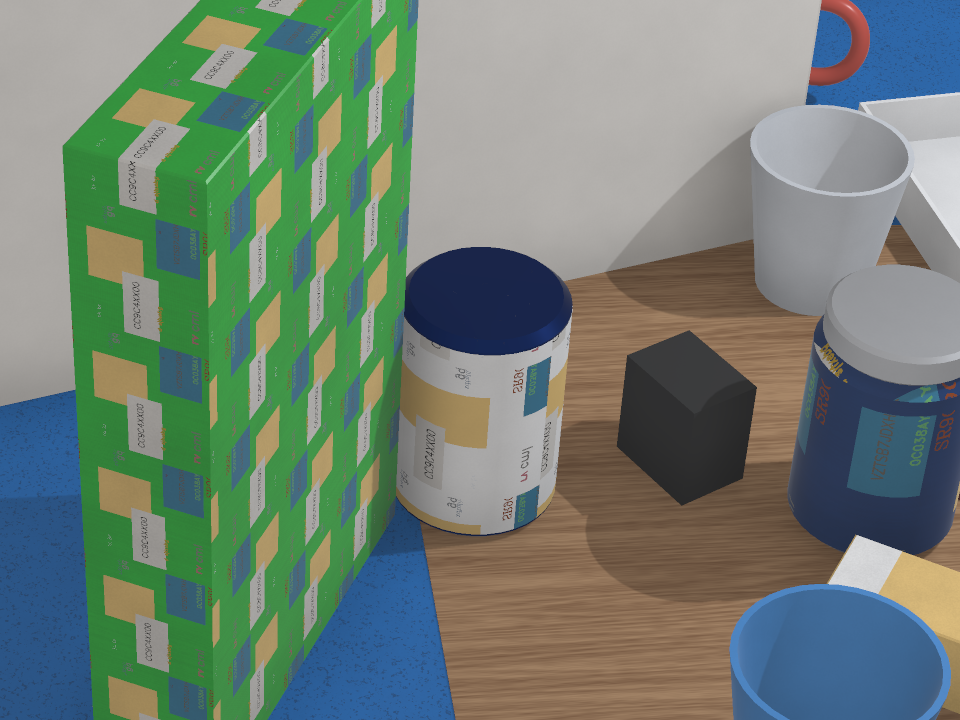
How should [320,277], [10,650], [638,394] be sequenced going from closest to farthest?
[320,277], [10,650], [638,394]

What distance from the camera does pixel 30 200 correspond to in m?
1.130

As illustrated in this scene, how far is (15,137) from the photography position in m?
1.107

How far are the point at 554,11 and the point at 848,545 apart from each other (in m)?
0.278

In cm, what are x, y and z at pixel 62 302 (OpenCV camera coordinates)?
(-18.9, -2.6, 117.1)

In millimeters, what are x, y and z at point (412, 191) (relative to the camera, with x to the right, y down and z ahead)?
(-32, -79, 1216)

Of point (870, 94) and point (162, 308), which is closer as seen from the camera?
point (162, 308)

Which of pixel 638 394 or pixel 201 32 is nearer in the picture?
pixel 201 32

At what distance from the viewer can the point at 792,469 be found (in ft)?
3.777

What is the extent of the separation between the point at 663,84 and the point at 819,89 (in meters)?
0.232

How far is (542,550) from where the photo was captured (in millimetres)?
1135

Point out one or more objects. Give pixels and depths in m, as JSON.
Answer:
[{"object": "cup", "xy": [819, 222], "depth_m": 1.235}, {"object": "block", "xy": [685, 417], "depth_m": 1.137}]

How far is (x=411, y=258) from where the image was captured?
1241 mm

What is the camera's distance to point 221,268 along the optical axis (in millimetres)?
860

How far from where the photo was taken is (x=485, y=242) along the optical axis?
1.255 metres

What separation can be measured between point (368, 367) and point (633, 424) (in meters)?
0.172

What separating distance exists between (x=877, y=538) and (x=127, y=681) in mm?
342

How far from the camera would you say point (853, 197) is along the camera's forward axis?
122.2 cm
